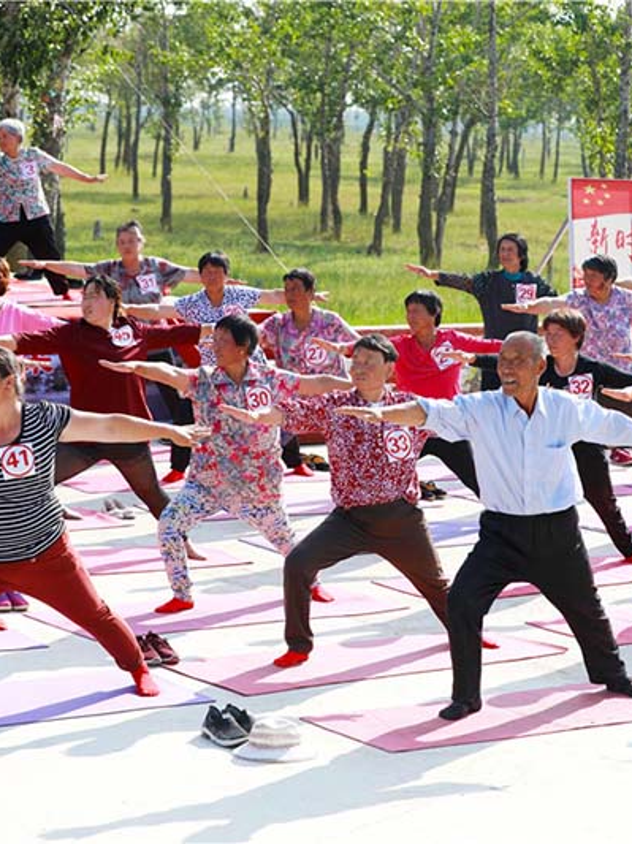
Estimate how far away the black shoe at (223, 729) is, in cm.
743.8
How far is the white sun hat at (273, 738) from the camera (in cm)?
727.7
